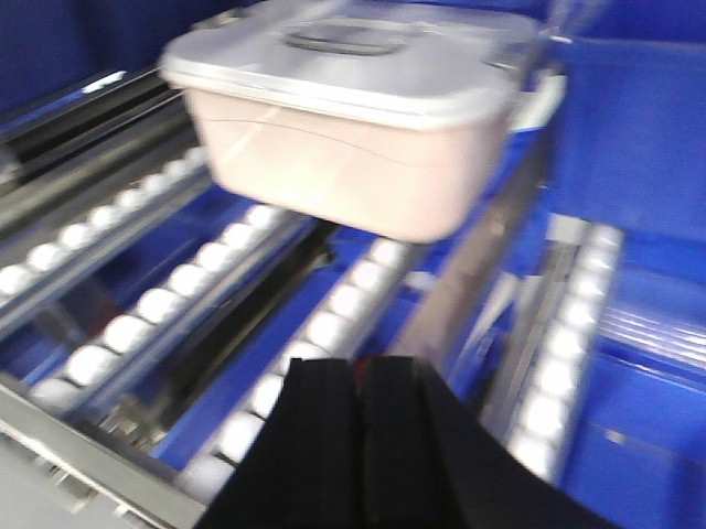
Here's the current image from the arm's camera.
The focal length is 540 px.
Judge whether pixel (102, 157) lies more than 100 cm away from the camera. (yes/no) no
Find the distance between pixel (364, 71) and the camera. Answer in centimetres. Depth: 43.4 cm.
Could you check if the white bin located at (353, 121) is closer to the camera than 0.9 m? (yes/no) yes
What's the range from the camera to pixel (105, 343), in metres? Depth: 0.436 m.
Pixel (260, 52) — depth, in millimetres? Depth: 483 mm.
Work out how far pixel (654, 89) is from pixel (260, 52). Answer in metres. About 0.318 m apart.
